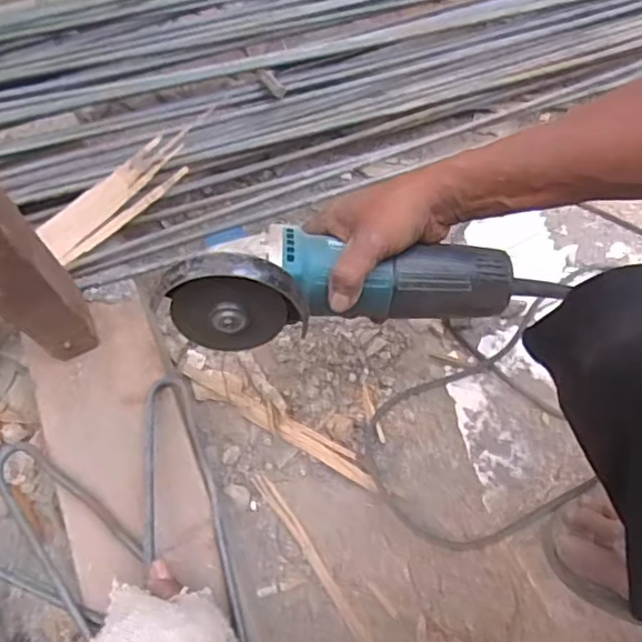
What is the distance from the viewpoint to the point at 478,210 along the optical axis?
0.470m

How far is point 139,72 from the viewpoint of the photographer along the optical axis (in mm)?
742

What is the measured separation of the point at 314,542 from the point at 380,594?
7.2 cm

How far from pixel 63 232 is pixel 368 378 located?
33.7 cm

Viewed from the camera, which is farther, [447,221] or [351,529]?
[351,529]

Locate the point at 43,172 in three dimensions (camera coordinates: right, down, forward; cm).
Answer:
(-29.1, -15.7, 66.8)

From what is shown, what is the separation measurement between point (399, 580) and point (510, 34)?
2.035 feet

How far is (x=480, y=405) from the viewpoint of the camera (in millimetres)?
622

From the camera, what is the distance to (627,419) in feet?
0.813

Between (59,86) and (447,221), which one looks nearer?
(447,221)

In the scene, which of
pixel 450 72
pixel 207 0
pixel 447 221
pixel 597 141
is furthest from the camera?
pixel 207 0

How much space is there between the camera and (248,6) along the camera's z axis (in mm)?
788

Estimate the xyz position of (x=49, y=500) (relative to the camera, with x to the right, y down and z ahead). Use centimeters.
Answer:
(-24.6, 16.2, 59.4)

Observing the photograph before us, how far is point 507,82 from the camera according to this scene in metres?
0.700

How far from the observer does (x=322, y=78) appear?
707 mm

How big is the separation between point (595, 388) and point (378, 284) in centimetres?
22.7

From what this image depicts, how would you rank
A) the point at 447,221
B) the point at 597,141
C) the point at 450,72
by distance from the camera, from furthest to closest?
1. the point at 450,72
2. the point at 447,221
3. the point at 597,141

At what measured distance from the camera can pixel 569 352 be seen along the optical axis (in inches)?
11.83

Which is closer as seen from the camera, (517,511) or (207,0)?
(517,511)

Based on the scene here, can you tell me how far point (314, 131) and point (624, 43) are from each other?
1.315 ft

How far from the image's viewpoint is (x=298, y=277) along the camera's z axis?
46.0cm

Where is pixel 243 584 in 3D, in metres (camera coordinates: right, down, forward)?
(-0.065, 0.226, 0.557)

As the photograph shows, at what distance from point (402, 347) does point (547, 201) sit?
252 millimetres
